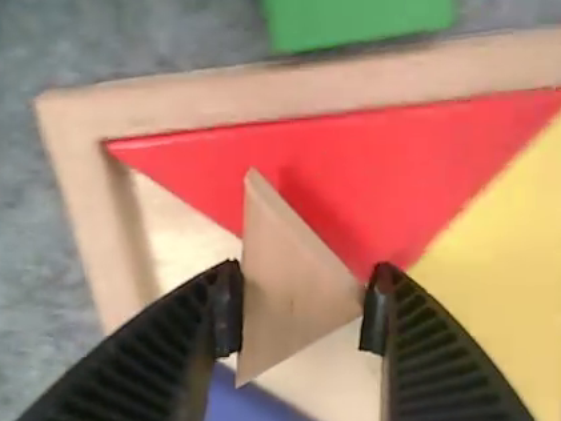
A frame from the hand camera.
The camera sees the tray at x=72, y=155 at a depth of 12.4cm.
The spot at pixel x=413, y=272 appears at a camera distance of 14.0cm.
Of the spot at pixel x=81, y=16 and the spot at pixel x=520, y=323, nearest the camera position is the spot at pixel x=81, y=16.
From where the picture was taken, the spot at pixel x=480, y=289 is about 14.3cm away.
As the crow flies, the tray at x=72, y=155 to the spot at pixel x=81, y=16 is 2.8cm.
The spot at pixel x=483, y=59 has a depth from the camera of 11.7cm.
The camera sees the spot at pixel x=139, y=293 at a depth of 14.0cm.
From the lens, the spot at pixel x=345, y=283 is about 11.7cm away.
